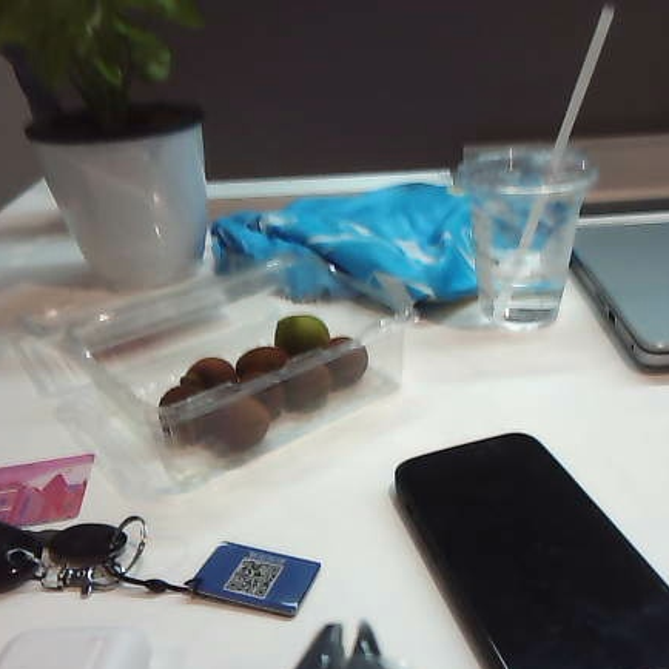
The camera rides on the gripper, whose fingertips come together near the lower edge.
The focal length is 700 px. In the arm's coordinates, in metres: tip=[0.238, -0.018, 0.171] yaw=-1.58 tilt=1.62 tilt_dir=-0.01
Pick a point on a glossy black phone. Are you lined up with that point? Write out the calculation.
Glossy black phone: at (557, 578)
Where the gripper would land if lowered straight down: below the image
Offset right in the image ≈ 0.060 m
Offset up in the image ≈ 0.156 m
Image right, in the arm's axes = (cos(yaw), sin(yaw)) = (cos(-1.58), sin(-1.58)) = (-0.009, -1.000)
Image up, in the arm's axes = (-sin(yaw), cos(yaw)) = (1.000, -0.009)
Move = offset right × image right + offset up × image up = 0.060 × (-0.009, -1.000) + 0.156 × (1.000, -0.009) = (0.155, -0.061) m
Target = tip + move = (0.238, -0.018) + (0.155, -0.061) = (0.393, -0.079) m
Length of the move = √(0.155² + (-0.061)²) = 0.167 m
Lined up (within 0.02 m)? 0.167 ≥ 0.02, so no
